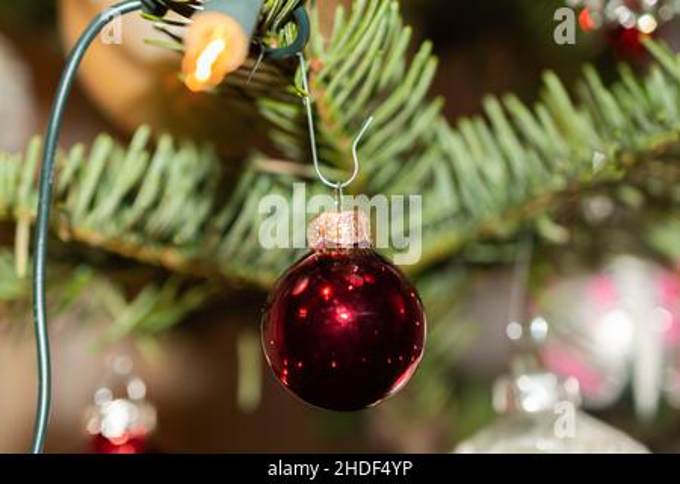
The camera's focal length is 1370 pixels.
the ornament gold cap longest dimension: 1.3 cm
estimated width of the small red ornament at (343,321): 3.2 cm
the warm yellow light at (212,50) width, estimated: 1.1 cm
nearest to cam (the ornament gold cap|the warm yellow light at (212,50)): the warm yellow light
